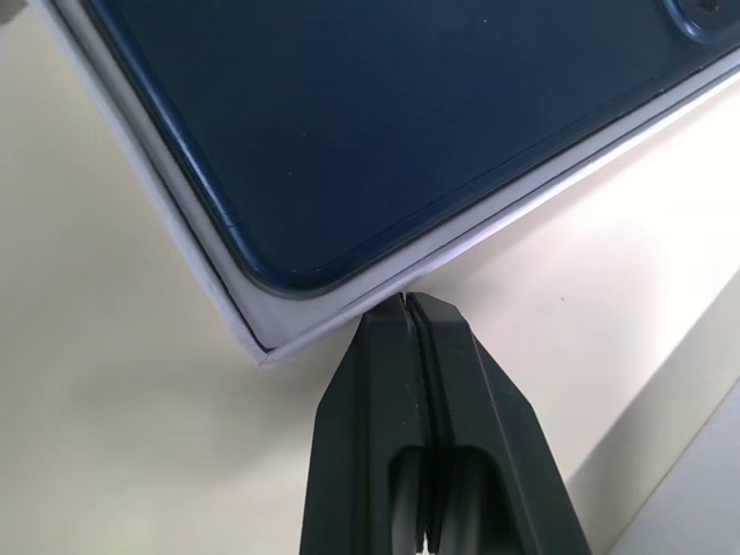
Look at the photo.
- For this image, determine the depth of pixel column 585, row 230. I need it in inches. No need to be exact. Spell it out.
- Five inches.
- Please compute the straight-line distance between pixel column 207, row 149 and pixel column 656, row 298. I need it in inches. No need to be exact. Spell it out.
- Five inches.
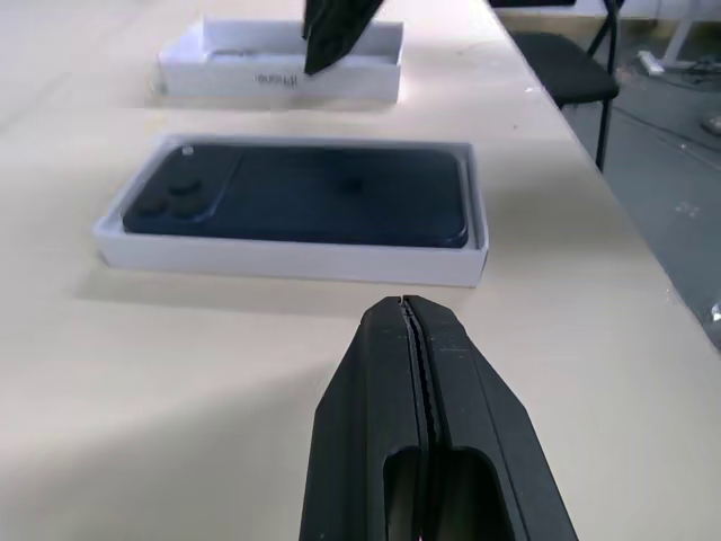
- For this image, determine the depth of pixel column 118, row 274. I need it in inches. No need to be exact. Spell it out.
- Eight inches.
- Please compute the straight-line distance between pixel column 325, row 398 and pixel column 188, row 102. I need it in inches. No need to be exact. Spell it out.
- Twelve inches.
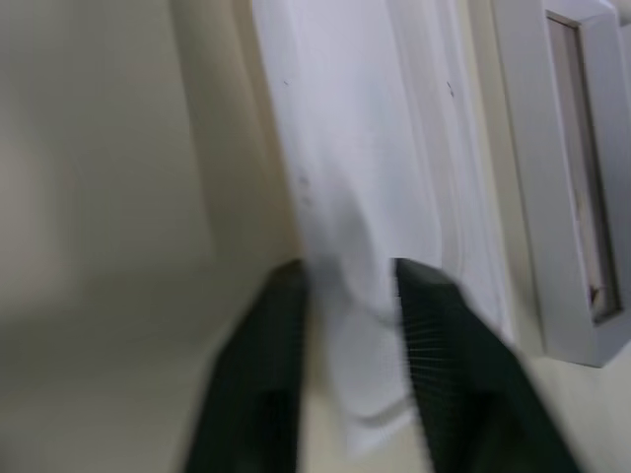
- For this image, determine the depth of pixel column 19, row 391. I need it in inches. No need to be exact. Spell it out.
- Three inches.
- Please compute the straight-line distance between pixel column 376, row 23 and pixel column 237, row 332. I need it in inches. No need to be exact. Spell it out.
- Five inches.
